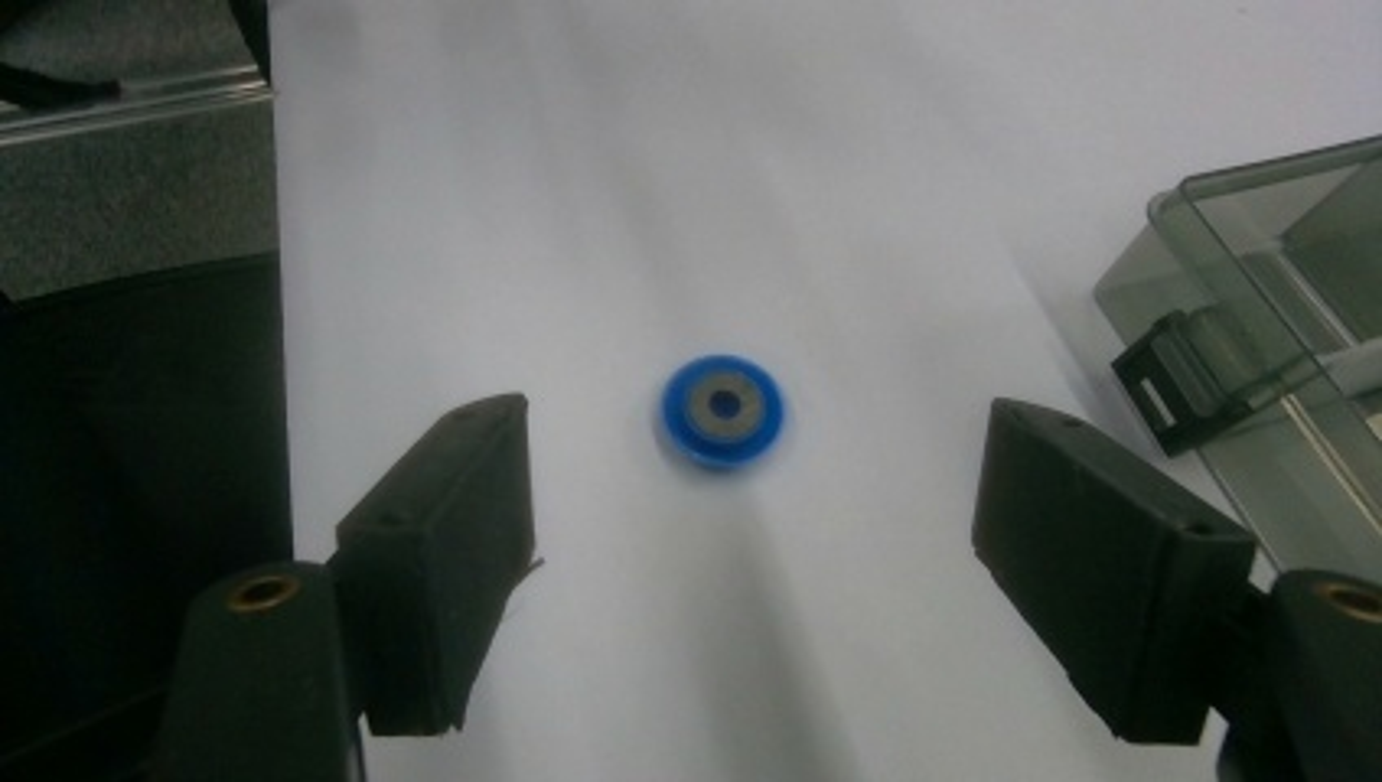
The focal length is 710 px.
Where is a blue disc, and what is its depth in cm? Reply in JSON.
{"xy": [721, 399], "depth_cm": 17.1}
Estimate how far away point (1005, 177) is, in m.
0.215
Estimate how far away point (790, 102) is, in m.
0.226
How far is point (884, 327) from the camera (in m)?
0.188
